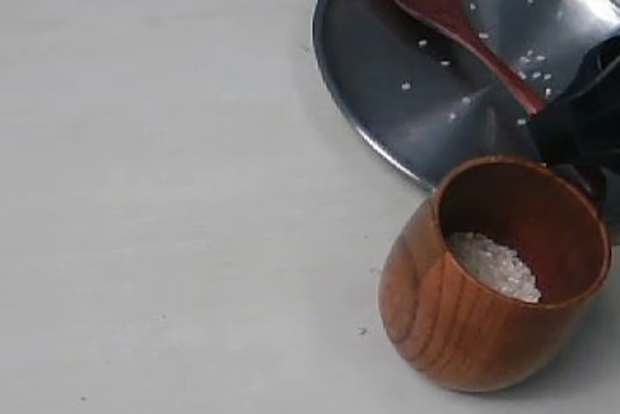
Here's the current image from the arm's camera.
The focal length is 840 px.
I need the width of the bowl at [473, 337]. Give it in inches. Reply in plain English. Measured across, the bowl at [473, 337] comes to 2.8 in.
